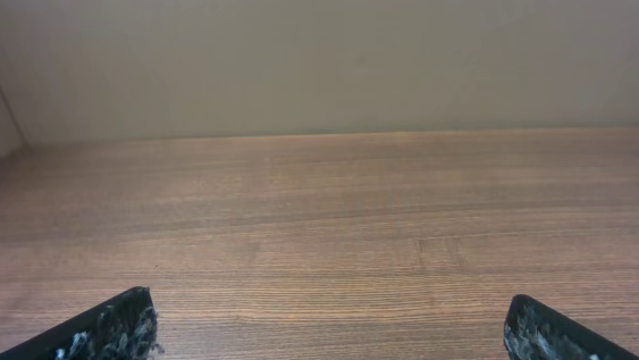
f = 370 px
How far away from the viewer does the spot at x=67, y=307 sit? Approximately 12.9 inches.
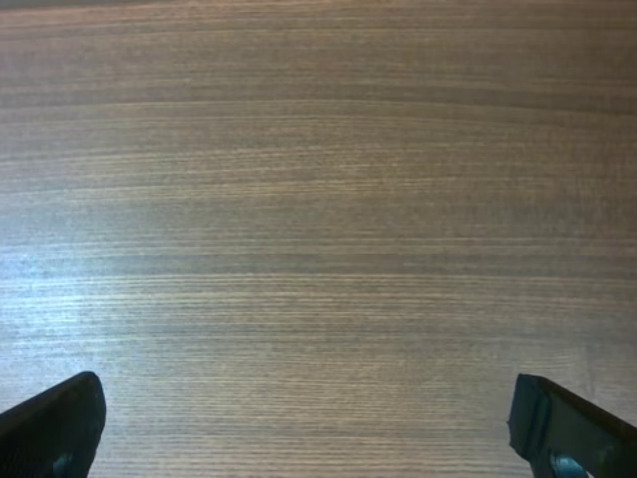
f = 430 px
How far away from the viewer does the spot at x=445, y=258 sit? Approximately 11.4 inches.
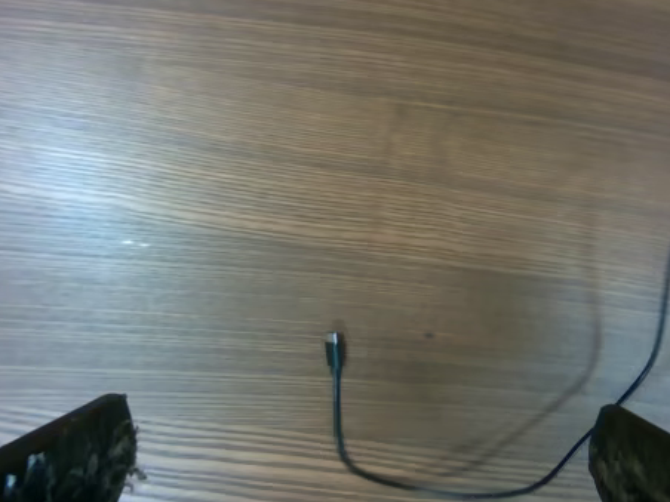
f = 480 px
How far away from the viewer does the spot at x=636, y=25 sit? Approximately 13.2 inches.
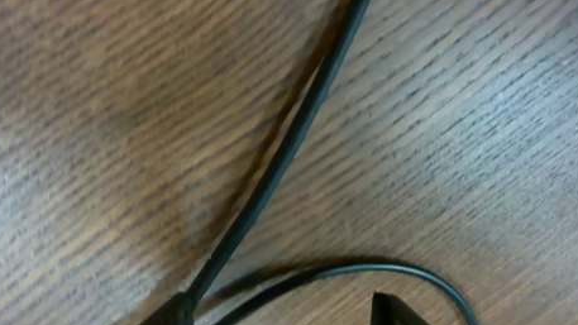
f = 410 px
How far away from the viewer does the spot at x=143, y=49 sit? Approximately 3.3 inches.
